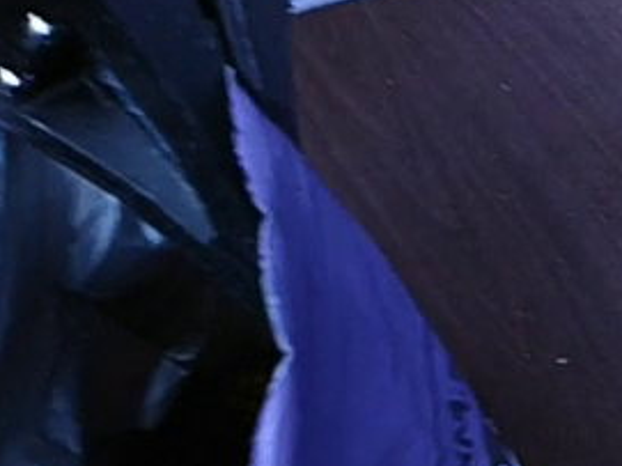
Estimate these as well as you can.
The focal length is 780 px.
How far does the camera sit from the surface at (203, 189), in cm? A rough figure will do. roughly 13 cm
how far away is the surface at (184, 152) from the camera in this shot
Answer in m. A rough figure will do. roughly 0.12 m
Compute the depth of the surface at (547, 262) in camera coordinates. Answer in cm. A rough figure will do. roughly 48 cm
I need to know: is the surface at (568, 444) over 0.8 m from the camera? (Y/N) N
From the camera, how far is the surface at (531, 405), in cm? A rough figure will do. roughly 42 cm
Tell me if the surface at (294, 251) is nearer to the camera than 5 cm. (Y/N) N
